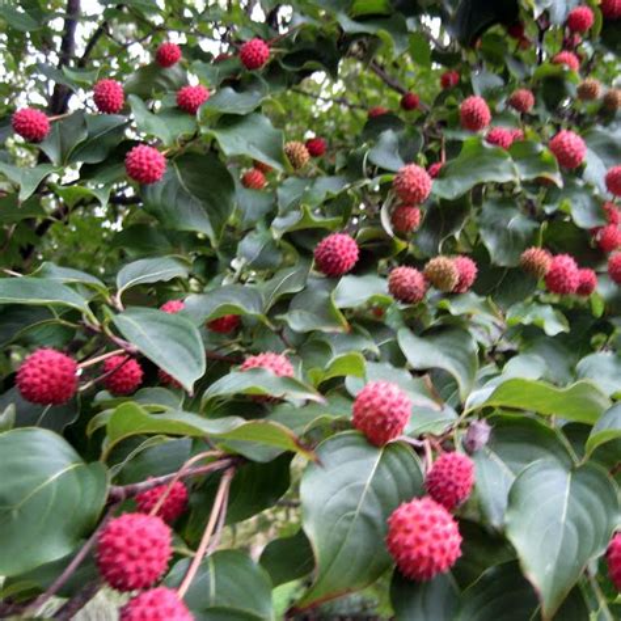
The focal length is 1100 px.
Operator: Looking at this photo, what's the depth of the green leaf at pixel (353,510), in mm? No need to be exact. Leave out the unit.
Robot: 331
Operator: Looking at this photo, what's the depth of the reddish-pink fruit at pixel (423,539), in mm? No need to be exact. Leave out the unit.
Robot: 314
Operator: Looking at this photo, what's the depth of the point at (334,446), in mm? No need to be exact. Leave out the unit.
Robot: 342
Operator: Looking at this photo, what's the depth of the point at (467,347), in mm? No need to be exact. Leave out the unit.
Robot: 433
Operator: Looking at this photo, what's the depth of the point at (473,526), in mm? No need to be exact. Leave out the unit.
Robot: 353
